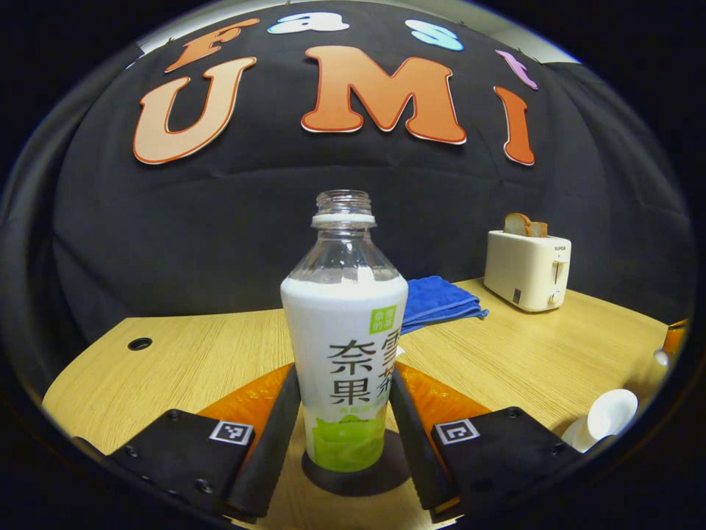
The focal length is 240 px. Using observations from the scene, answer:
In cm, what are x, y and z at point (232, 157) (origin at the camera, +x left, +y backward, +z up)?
(22.8, -36.4, 23.5)

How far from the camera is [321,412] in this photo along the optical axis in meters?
0.109

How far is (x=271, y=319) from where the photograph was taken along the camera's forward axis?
1.393 ft

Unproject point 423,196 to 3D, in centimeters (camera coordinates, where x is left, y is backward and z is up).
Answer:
(-15.3, -47.0, 16.5)

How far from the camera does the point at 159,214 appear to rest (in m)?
0.353

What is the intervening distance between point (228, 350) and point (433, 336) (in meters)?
0.312

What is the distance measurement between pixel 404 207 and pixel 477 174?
23.7 cm

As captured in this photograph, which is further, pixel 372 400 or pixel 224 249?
pixel 224 249

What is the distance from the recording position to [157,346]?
279 mm

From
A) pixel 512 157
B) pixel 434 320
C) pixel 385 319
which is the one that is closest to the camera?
pixel 385 319

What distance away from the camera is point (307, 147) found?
0.392 m

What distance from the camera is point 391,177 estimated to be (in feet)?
1.453

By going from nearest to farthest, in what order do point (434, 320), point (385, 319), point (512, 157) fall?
point (385, 319), point (434, 320), point (512, 157)

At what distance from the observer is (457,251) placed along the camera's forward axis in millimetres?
533

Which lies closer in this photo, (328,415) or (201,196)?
(328,415)

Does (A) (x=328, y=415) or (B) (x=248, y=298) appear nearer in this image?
(A) (x=328, y=415)

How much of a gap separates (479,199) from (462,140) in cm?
16.9

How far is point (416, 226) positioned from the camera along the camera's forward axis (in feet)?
1.594

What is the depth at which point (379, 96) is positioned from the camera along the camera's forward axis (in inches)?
14.74

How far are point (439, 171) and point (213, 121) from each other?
0.494 m

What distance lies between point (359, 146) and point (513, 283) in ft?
1.431

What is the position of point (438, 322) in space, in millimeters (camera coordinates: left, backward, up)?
(-143, -363, -108)

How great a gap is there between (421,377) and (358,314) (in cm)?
6.8
